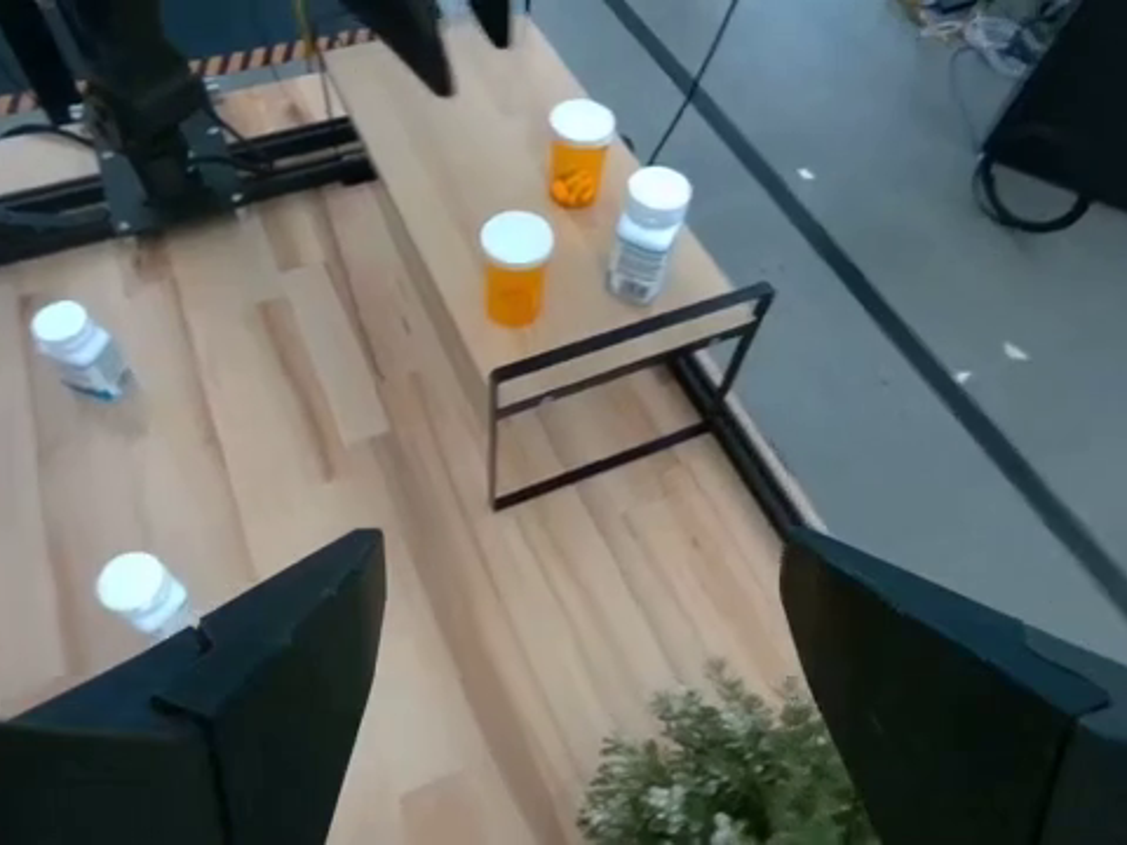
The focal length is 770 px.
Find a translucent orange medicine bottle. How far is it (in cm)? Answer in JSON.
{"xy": [517, 231], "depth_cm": 47.6}
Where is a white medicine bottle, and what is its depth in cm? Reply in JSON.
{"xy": [142, 590], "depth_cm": 47.6}
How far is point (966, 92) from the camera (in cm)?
236.9
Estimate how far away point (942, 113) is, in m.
2.308
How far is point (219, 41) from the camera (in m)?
2.189
